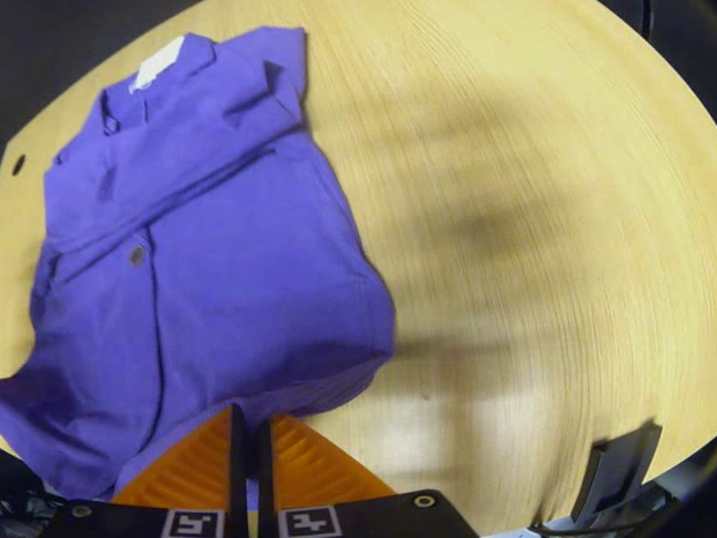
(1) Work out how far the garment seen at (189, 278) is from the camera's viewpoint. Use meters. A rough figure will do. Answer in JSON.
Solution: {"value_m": 0.27}
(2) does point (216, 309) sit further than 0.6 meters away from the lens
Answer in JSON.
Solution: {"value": false}
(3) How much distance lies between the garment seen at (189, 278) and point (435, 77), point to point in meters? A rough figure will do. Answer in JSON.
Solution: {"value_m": 0.28}
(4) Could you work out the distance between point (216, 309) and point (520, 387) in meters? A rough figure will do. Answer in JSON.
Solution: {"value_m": 0.22}
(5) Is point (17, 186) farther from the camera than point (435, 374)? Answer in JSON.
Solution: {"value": true}
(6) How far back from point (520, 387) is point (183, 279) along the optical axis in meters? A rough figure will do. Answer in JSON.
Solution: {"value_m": 0.07}
